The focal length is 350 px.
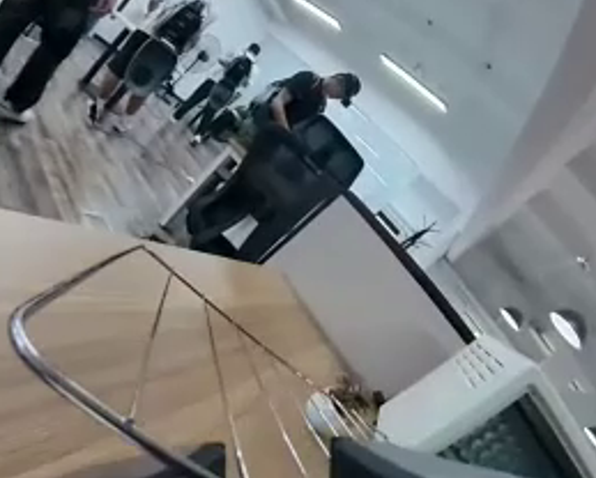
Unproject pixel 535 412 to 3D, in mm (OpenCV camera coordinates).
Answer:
(315, 219, 377)

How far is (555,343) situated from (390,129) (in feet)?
13.696

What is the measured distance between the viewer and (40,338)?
0.194 metres

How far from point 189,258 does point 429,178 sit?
4.976 metres

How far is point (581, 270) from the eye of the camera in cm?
439.0

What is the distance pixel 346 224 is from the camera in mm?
804

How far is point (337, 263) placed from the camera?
0.792 m

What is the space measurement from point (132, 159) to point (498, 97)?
14.452 ft

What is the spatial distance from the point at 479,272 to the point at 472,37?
329.5 centimetres

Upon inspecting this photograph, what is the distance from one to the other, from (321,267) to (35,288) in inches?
25.05

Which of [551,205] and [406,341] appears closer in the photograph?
[406,341]

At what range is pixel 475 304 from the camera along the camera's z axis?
16.495 ft

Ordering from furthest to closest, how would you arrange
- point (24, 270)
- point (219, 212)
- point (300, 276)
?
1. point (219, 212)
2. point (300, 276)
3. point (24, 270)

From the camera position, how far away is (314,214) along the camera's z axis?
834mm

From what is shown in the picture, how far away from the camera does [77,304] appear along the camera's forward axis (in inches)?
9.68

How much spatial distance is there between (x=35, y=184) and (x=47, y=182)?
0.301ft

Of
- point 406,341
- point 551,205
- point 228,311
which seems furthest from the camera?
point 551,205

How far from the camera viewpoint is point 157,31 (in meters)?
2.394

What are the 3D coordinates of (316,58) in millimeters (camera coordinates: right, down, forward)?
(309, -2837, 5215)

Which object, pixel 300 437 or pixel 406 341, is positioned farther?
pixel 406 341

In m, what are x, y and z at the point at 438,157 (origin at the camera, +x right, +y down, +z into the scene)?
(2.034, -1.205, 4.901)

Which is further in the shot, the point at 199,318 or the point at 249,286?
the point at 249,286

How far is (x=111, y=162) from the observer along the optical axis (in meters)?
2.262
